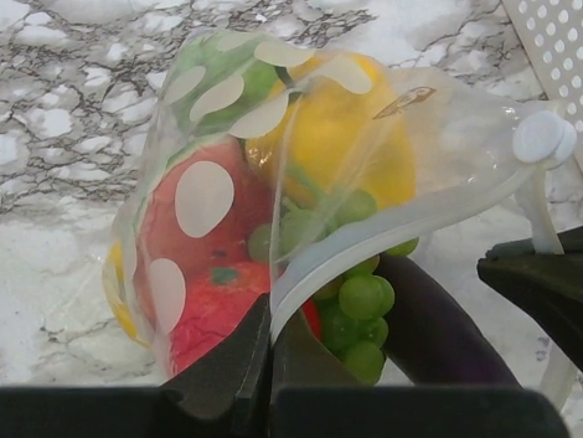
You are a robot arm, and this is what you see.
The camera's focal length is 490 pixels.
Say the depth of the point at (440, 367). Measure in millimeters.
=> approx. 223 mm
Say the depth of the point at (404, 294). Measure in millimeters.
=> approx. 237 mm
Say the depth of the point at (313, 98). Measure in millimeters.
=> approx. 210 mm
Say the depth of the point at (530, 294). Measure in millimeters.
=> approx. 182 mm
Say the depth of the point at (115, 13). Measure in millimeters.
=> approx. 375 mm
